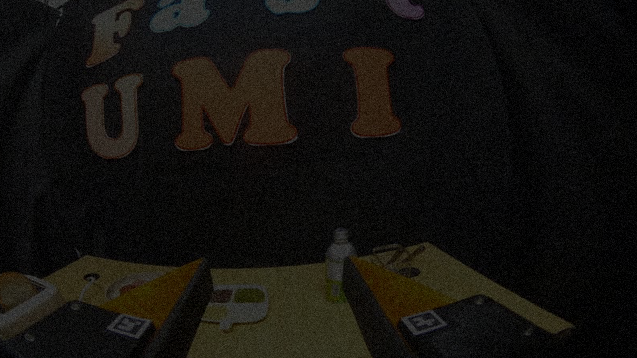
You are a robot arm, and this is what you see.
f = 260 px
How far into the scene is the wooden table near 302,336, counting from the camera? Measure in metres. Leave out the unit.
0.377

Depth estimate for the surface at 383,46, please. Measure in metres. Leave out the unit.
0.685

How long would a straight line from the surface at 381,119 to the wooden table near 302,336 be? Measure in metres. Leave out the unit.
0.643

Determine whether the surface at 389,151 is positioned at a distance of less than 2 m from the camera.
yes

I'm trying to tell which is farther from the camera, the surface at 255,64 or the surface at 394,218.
surface at 394,218

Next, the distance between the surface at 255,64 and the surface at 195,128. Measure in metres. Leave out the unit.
0.277

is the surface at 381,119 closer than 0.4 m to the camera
no

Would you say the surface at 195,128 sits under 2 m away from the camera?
yes

